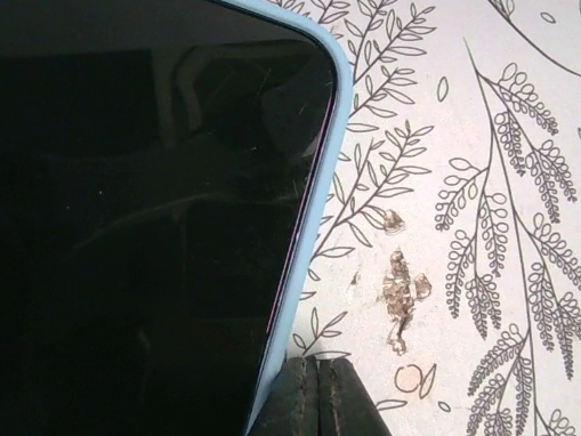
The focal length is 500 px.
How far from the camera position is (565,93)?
113 mm

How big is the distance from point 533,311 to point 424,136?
46 millimetres

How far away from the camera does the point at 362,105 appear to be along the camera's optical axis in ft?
0.348

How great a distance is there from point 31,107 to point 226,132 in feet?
0.121

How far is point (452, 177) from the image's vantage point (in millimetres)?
108

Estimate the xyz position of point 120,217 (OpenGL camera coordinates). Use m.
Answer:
(-0.032, 0.000, -0.095)

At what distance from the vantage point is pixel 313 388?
0.083 m

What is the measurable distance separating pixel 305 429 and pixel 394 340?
0.039 metres

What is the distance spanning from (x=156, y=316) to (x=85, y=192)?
0.027m

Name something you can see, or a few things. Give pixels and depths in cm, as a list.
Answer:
- phone [74,243]: 9.4 cm

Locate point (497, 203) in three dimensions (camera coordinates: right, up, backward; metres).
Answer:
(0.046, 0.003, -0.109)

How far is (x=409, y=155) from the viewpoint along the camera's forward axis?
0.107 m

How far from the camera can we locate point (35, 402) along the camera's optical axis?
0.301 ft

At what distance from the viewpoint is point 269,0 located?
0.105 meters

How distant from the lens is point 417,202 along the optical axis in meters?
0.106
